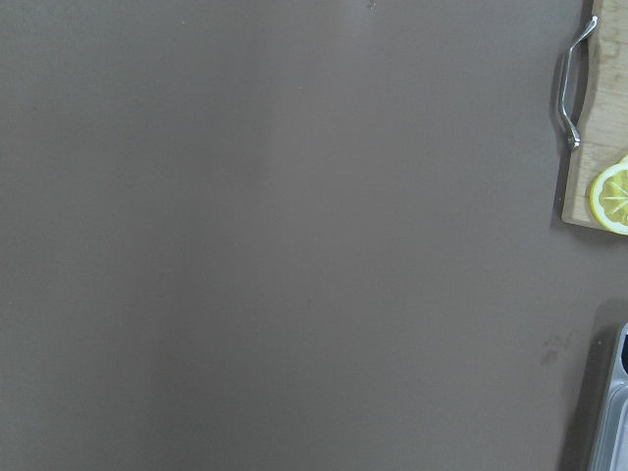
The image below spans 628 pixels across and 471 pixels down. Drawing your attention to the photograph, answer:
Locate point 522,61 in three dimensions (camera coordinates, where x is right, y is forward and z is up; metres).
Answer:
(0.178, 0.389, 0.151)

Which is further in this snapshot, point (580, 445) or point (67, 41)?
point (67, 41)

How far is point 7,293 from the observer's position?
376 millimetres

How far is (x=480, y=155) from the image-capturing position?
15.10 inches

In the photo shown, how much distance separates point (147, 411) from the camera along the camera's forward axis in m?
0.368

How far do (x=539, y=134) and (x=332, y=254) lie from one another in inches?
7.95

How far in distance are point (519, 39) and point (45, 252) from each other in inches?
17.28

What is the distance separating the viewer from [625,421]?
0.333 meters

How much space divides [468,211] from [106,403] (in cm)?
33.5

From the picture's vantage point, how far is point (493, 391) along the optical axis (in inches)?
14.54

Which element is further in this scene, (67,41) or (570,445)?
(67,41)

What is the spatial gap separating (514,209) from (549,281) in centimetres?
6.5

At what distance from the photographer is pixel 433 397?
0.369 m

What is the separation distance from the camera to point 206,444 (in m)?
0.366

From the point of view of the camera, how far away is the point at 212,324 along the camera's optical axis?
0.374m

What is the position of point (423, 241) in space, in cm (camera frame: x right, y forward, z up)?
(9.0, 37.8, -0.3)

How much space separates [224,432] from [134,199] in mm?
204

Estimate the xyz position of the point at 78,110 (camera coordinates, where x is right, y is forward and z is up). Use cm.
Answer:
(-20.1, 38.7, 10.9)

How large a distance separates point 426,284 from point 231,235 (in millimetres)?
166

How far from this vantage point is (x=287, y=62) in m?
0.390
